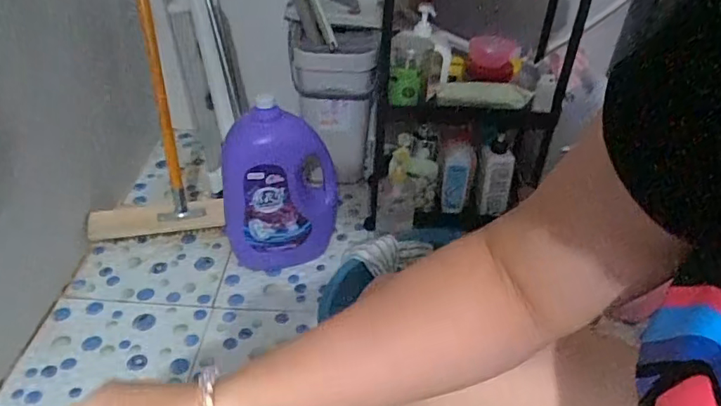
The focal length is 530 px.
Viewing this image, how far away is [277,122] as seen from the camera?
91.8cm

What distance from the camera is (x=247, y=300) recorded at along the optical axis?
3.432ft

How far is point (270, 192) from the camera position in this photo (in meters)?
0.97

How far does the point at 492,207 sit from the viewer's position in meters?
1.17

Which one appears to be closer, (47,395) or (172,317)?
(47,395)

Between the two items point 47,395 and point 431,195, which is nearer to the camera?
point 47,395

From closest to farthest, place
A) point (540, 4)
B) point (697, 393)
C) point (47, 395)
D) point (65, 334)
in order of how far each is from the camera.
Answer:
point (697, 393)
point (47, 395)
point (65, 334)
point (540, 4)

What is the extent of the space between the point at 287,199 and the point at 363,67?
0.40 meters

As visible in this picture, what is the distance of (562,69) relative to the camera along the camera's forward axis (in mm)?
985

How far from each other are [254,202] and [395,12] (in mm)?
473

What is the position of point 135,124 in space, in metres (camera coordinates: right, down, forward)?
(-0.498, -0.173, 1.175)

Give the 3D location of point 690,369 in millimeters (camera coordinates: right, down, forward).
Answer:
(133, 67, 214)

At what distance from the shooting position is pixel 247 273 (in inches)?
42.70

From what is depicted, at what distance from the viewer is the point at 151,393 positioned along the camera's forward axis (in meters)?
0.30

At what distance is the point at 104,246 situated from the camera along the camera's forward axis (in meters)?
1.12

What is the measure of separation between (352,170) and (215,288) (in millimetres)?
523

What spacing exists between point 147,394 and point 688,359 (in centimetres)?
27.3

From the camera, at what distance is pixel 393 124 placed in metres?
1.09

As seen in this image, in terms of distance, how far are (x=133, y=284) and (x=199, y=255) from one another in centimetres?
13.6

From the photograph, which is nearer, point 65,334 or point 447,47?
point 65,334

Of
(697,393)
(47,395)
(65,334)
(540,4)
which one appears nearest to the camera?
(697,393)

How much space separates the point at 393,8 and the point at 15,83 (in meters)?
0.74

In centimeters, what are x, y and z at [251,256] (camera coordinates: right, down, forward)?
(-21.7, 10.6, 106.0)
